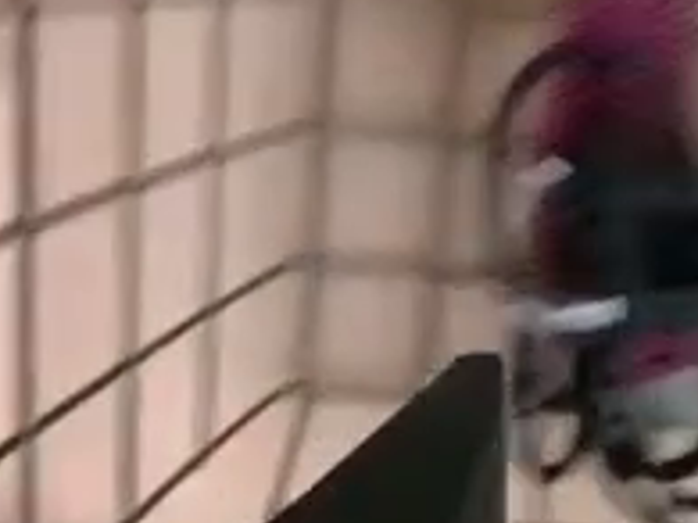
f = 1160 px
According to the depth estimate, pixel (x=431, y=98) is 0.237 meters from the camera.
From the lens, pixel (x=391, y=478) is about 0.079 meters away.
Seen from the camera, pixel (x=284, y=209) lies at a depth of 0.247 meters.
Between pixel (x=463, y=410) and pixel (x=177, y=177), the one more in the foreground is pixel (x=463, y=410).
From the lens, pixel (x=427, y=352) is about 0.253 meters away.
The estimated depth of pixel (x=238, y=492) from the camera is 0.266 meters.
